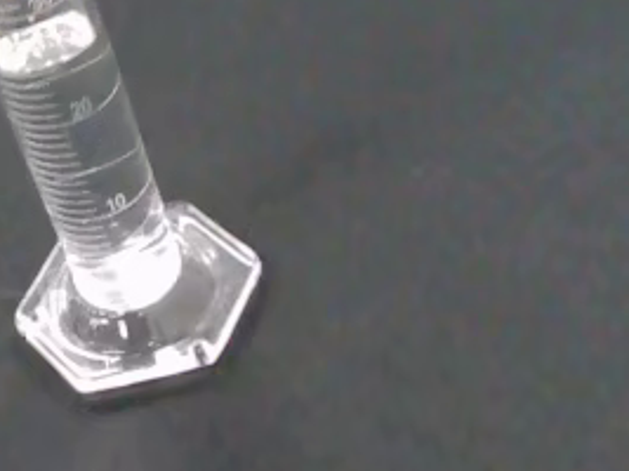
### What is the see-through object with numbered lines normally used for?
Measuring liquid volumes

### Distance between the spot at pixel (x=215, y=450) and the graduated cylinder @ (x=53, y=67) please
9.3 centimetres.

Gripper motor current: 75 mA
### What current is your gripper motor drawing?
75 mA

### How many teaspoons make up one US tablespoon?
There are three teaspoons in one US tablespoon.

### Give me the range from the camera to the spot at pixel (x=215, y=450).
32.1 centimetres.

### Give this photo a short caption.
Graduated cylinder on a dark surface

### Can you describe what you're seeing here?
A clear graduated cylinder with white markings and a hexagonal base stands on a dark grey surface, with its top out of view.

